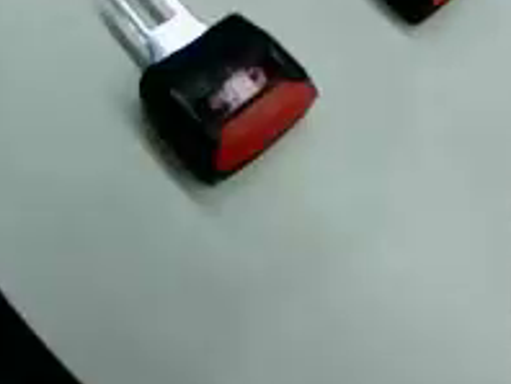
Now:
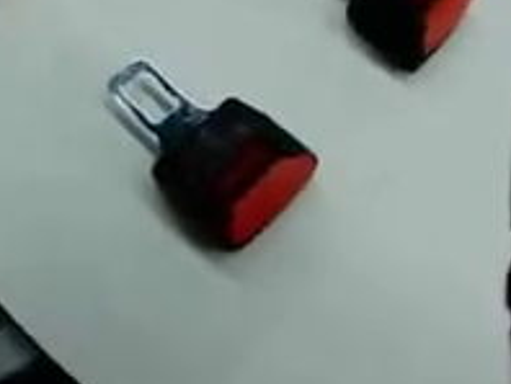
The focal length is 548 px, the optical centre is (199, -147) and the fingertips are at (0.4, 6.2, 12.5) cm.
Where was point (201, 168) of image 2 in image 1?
[192, 85]
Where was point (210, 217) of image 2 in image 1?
[195, 141]
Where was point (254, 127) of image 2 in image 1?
[255, 47]
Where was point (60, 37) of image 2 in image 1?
out of view
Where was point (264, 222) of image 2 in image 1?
[254, 152]
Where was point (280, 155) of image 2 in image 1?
[279, 79]
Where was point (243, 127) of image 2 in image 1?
[243, 45]
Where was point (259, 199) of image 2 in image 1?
[251, 126]
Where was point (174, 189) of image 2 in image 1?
[159, 105]
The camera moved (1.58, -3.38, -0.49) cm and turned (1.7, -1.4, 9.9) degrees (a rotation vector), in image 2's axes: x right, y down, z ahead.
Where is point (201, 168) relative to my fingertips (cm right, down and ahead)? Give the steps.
Match in image 1: (192, 85)
Lens distortion: too large to triangulate
Estimated depth: about 17.1 cm
Right of the camera: about 0.0 cm
Down from the camera: about 11.2 cm
Offset = (right, down, depth) - fingertips = (0.0, 11.2, 17.1) - (0.4, 6.2, 12.5) = (-0.4, 5.0, 4.6) cm
Between the fingers? no
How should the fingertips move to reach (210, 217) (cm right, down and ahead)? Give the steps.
Match in image 1: (195, 141)
Lens distortion: too large to triangulate
Estimated depth: about 16.3 cm
Right of the camera: about 0.4 cm
Down from the camera: about 12.9 cm
Offset = (right, down, depth) - fingertips = (0.4, 12.9, 16.3) - (0.4, 6.2, 12.5) = (0.0, 6.7, 3.8) cm
Between the fingers? no
